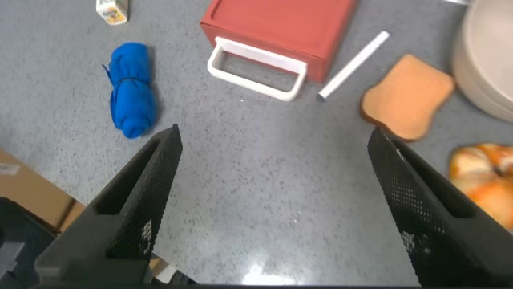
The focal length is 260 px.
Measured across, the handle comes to 6 cm.
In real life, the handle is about 15 cm long.
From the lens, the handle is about 39 cm away.
